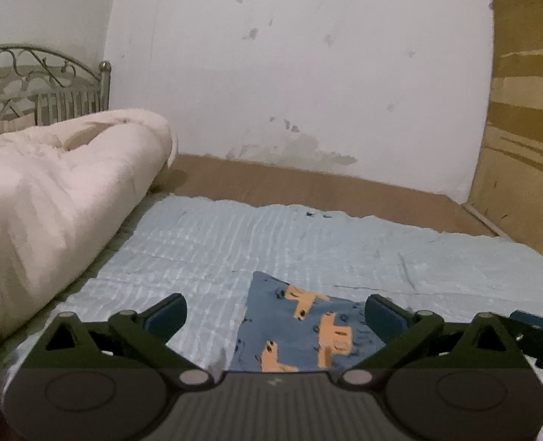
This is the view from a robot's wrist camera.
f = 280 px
Euclidean the spot at (226, 91)–the spot at (342, 295) (cm): 130
farther of the spot at (226, 91) and the spot at (384, 223): spot at (226, 91)
range to the spot at (464, 137) (cm): 124
